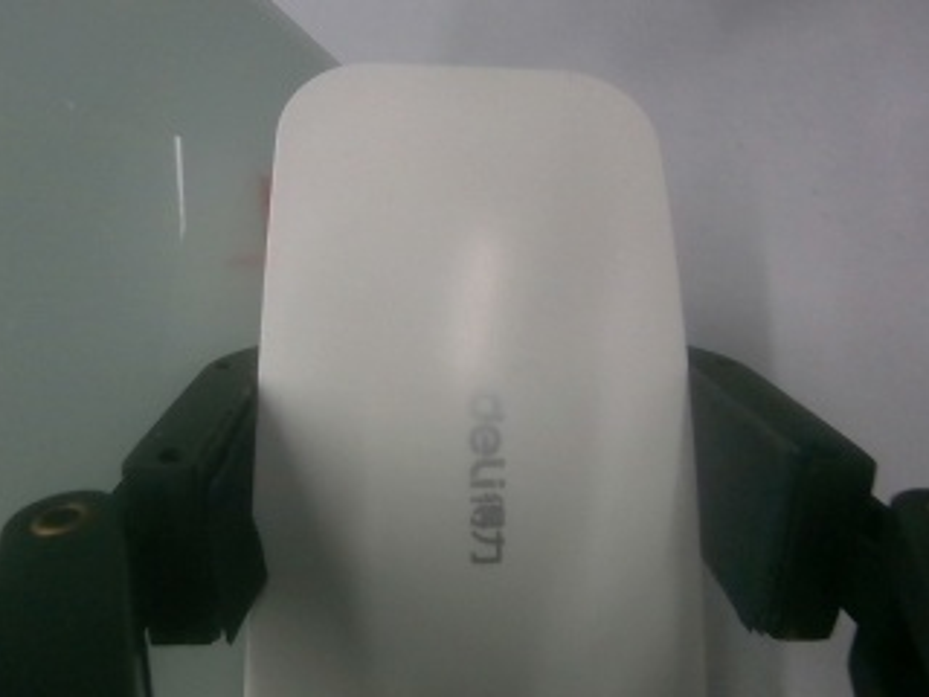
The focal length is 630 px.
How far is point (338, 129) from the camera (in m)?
0.09
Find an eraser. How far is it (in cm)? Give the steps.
Position in the image: (474, 378)
Edges: (259, 380), (686, 380)
Apparent size = 686 - 259 = 427 px
Real size ≈ 5.5 cm
Distance from the camera = focal length * real size / apparent size = 630 * 5.5 / 427 = 8.1 cm
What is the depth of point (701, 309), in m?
0.16
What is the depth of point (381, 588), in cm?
7.4
